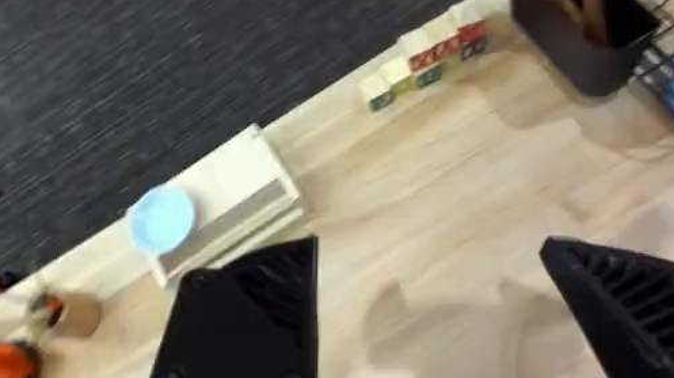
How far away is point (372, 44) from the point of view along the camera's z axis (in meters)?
1.689

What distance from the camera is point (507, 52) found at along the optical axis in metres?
0.592

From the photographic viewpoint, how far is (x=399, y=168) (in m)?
0.570

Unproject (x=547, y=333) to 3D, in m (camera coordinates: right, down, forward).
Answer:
(0.201, 0.140, 0.475)

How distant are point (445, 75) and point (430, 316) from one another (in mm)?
284

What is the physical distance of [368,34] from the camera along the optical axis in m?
1.705

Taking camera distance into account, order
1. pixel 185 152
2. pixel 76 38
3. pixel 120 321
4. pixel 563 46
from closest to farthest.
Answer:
pixel 563 46 → pixel 120 321 → pixel 185 152 → pixel 76 38

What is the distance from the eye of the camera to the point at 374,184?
57.0 cm

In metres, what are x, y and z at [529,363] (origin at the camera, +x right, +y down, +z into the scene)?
(0.183, 0.167, 0.469)

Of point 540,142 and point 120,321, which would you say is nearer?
point 540,142

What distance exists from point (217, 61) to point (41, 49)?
0.864 m

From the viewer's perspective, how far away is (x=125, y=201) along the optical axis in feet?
5.540

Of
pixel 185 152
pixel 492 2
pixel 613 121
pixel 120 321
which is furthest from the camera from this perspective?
pixel 185 152

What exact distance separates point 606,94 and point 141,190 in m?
1.513

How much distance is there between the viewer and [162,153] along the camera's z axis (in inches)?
67.71

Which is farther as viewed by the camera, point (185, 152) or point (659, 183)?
point (185, 152)

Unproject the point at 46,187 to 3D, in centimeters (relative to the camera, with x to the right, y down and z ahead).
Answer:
(-107.4, -0.5, 179.1)

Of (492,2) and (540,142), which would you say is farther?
(492,2)

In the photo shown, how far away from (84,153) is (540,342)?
1.764 metres

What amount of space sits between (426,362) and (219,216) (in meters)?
0.268

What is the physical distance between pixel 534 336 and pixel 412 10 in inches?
56.40

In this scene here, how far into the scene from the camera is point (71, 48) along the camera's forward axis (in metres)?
2.026

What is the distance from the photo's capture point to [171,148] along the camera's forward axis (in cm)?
171.7
